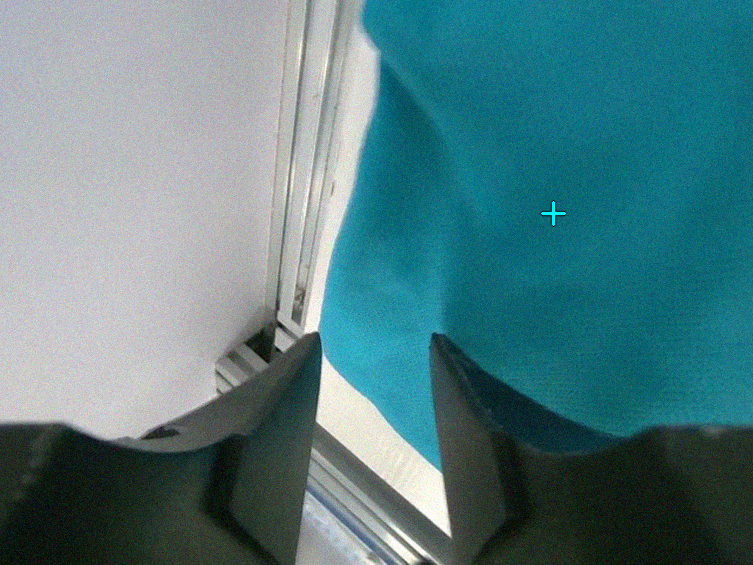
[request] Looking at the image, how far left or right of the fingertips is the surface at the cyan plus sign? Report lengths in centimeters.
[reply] 4.9 cm to the right
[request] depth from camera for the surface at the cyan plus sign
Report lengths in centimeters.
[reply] 12.4 cm
